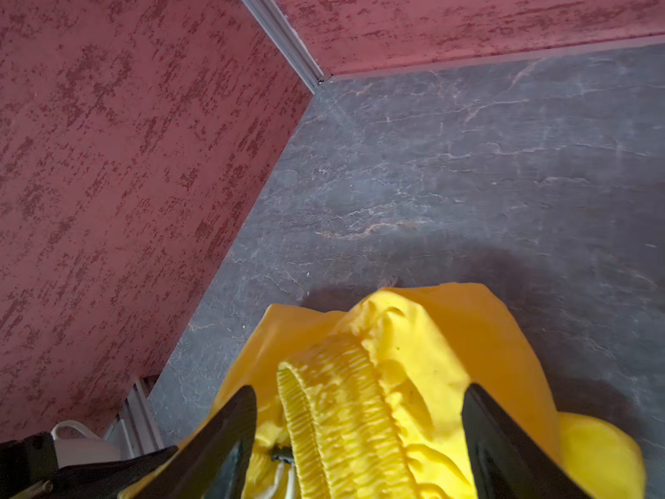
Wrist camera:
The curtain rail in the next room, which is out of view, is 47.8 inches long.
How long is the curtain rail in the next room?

47.8 inches

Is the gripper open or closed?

Open

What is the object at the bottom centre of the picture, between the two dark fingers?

A yellow garment with a gathered band

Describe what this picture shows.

A gripper's two dark fingers are over a crumpled yellow garment with a gathered elastic band, lying on a grey marbled surface beside mottled red walls.

How far forward, along the gripper's axis, is the waistband at x=341, y=388 from the tips of the jaws, in centimeters?

Only counting the approach direction, the waistband at x=341, y=388 is forward of the fingertip plane by 5.5 cm.

